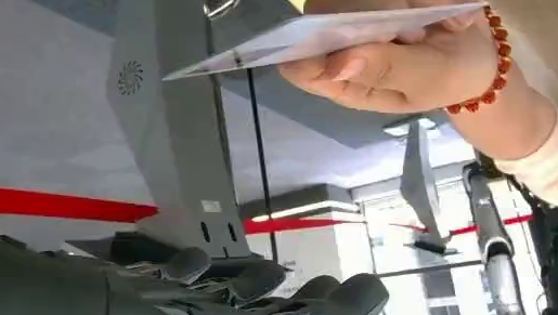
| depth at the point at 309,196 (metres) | 5.69 |
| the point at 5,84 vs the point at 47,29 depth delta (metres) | 0.35 |
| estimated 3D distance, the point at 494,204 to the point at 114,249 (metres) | 1.36 |
